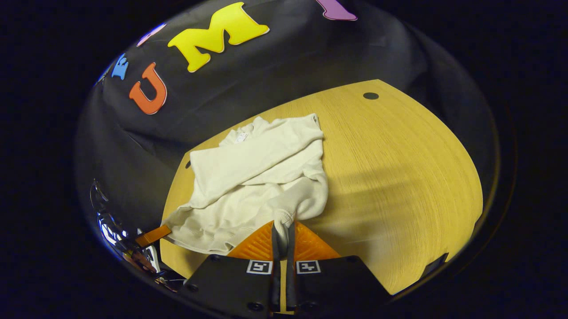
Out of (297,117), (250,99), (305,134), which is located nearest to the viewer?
(305,134)

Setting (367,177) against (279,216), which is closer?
(279,216)

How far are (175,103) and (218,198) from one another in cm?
57.0

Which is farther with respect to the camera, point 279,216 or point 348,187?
point 348,187

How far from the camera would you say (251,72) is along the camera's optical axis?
0.42 m

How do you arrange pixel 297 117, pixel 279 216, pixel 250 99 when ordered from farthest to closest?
pixel 250 99, pixel 297 117, pixel 279 216

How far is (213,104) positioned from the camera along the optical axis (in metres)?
0.52

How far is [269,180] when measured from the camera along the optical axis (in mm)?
305

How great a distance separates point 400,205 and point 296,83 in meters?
0.55

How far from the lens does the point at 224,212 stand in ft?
1.00

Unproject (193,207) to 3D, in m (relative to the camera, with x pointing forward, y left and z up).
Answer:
(0.329, 0.261, -0.144)

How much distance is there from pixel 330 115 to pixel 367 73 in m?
0.34

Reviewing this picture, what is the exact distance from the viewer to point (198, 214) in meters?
0.32

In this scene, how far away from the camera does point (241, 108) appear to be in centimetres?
55.5

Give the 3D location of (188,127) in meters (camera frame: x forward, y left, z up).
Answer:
(0.598, 0.501, 0.214)

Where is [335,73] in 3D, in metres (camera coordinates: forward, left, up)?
(0.432, -0.200, 0.404)

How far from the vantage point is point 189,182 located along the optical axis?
1.645 ft

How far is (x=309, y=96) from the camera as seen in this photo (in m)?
0.52

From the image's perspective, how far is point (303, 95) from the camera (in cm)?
52.1

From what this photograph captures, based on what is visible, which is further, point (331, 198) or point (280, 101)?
point (280, 101)

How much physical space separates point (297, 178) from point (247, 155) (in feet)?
0.58

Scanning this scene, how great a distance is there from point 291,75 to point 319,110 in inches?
8.06

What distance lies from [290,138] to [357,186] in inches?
8.68
